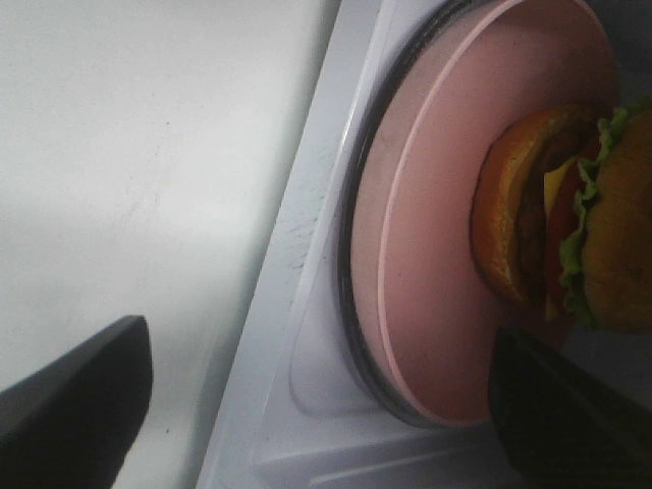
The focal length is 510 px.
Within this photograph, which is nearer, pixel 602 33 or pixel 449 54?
pixel 449 54

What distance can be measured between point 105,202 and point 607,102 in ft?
0.807

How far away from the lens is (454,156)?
0.238 meters

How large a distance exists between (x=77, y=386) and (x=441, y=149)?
0.185 meters

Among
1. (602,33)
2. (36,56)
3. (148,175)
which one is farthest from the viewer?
(602,33)

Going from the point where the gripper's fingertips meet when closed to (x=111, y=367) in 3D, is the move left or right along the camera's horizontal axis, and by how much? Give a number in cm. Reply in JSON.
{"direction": "left", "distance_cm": 4.1}

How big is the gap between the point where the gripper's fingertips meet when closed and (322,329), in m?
0.096

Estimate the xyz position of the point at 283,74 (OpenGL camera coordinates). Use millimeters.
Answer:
(-20, 69, -235)

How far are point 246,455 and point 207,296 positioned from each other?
82 mm

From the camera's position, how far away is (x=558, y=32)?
235 millimetres

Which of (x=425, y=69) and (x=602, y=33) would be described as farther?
(x=602, y=33)

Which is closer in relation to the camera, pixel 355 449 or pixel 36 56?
pixel 36 56

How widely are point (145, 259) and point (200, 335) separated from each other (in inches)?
1.83

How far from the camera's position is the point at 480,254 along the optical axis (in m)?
0.249

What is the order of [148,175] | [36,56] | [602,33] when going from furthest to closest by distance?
1. [602,33]
2. [148,175]
3. [36,56]

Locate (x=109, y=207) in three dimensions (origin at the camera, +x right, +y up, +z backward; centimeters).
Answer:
(-8.4, 0.7, -19.9)

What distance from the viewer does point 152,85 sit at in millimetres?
199

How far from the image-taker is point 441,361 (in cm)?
25.0

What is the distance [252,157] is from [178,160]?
35 mm

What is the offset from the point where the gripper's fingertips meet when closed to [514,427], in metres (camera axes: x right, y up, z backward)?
(0.040, -0.012, 0.011)

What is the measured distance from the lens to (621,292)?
200 millimetres

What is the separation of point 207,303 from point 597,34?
0.219m

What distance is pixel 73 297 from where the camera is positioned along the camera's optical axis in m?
0.197

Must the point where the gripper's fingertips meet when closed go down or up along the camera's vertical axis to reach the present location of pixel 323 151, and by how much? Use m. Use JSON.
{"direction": "up", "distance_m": 0.062}

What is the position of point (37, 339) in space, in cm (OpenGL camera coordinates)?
(-10.8, -4.3, -19.2)

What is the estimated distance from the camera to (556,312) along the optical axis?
0.760 ft

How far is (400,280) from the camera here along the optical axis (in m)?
0.234
